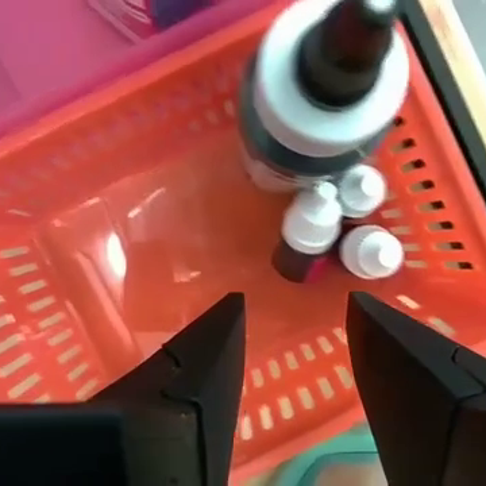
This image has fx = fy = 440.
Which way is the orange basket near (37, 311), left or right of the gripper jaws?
left
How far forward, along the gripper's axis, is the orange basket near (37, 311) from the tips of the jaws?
4.0 centimetres
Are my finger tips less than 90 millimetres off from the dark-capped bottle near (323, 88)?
yes
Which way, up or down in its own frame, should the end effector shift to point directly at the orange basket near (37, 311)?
down
